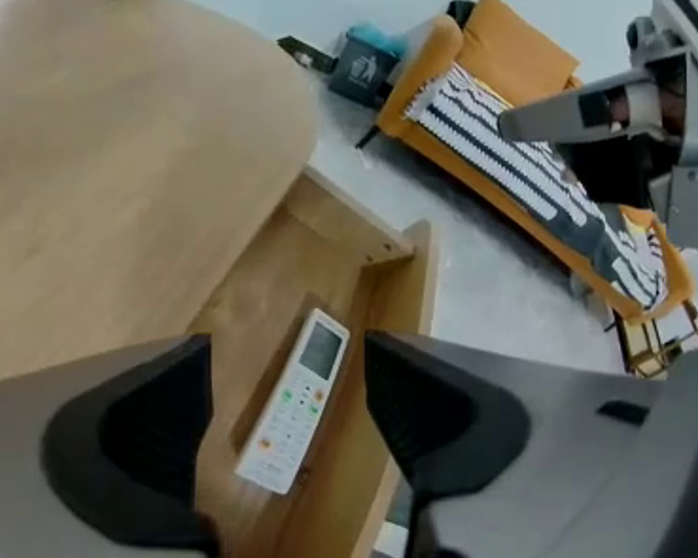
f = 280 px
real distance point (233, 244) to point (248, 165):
6.3cm
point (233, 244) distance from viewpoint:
14.6cm
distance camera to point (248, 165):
17.1cm
